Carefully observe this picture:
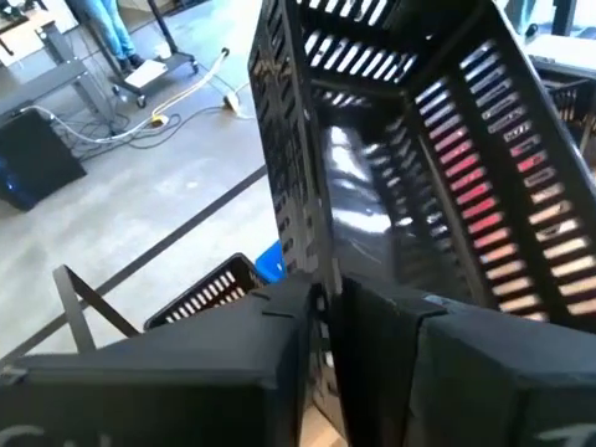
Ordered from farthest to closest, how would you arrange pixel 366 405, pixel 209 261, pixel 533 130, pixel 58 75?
1. pixel 58 75
2. pixel 209 261
3. pixel 533 130
4. pixel 366 405

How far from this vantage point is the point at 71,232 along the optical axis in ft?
7.300

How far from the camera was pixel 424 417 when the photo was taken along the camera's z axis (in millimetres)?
58

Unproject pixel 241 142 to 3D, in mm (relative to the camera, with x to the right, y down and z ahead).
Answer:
(-355, -506, 2506)

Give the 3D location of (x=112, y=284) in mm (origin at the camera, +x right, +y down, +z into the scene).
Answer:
(-861, 285, 1824)

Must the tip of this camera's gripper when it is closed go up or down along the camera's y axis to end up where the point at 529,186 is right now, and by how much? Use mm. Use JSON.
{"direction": "up", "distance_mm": 38}

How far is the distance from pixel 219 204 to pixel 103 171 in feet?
3.698

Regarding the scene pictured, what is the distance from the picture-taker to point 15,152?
244.5cm

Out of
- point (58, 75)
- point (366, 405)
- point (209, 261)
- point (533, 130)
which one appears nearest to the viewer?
point (366, 405)

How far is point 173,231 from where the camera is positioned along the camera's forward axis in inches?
78.47

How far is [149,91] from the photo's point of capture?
352.8cm

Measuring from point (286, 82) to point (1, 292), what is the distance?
2.427m

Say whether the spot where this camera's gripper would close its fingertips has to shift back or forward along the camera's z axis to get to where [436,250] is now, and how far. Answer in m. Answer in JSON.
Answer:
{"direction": "forward", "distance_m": 0.116}

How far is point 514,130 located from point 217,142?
8.221 feet

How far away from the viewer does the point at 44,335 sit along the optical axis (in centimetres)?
169.3

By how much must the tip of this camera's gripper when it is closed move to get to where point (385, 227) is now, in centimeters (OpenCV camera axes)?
(4.1, -1.8, 11.2)

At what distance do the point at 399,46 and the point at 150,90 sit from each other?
147.31 inches

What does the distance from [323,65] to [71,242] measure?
230.4cm

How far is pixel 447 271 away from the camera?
0.726 feet

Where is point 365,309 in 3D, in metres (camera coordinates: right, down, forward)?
(0.014, 0.018, 0.084)

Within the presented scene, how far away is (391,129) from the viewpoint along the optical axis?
0.830 ft

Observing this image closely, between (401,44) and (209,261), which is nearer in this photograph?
(401,44)

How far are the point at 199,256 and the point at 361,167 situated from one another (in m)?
1.653

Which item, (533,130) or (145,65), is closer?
(533,130)

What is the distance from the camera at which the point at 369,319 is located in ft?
0.267

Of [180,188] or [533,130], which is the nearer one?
[533,130]

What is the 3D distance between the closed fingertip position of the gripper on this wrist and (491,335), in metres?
0.062
